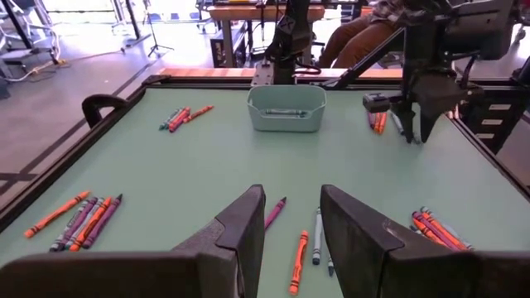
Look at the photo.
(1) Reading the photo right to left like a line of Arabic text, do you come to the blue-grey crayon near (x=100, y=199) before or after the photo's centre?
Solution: after
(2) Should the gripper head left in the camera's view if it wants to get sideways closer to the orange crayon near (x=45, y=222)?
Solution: yes
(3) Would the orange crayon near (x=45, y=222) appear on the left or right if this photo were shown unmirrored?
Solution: left
